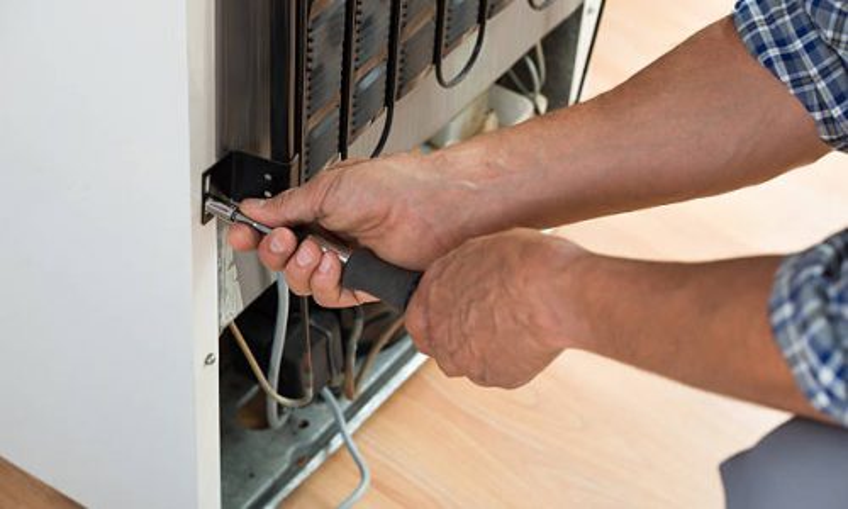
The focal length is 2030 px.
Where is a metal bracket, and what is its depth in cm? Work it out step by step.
Location: (245, 178)
Edge pixels: (202, 187), (295, 165)
Size in pixels = √((295 - 202)² + (187 - 165)²) = 96 px
Physical size ≈ 7.0 cm
Depth = focal length × physical size / size in pixels = 2030 × 7.0 / 96 = 148.0 cm
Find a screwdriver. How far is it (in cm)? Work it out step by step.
Location: (350, 258)
Edge pixels: (207, 201), (412, 292)
Size in pixels = √((412 - 207)² + (292 - 201)²) = 224 px
Physical size ≈ 16.3 cm
Depth = focal length × physical size / size in pixels = 2030 × 16.3 / 224 = 147.7 cm
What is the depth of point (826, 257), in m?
1.232
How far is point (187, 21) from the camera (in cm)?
134.2
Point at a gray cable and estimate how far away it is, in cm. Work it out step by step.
Location: (277, 355)
Edge pixels: (272, 428), (282, 275)
Size in pixels = √((282 - 272)² + (428 - 275)²) = 153 px
Physical size ≈ 14.5 cm
Depth = focal length × physical size / size in pixels = 2030 × 14.5 / 153 = 192.4 cm
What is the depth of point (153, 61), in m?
1.380
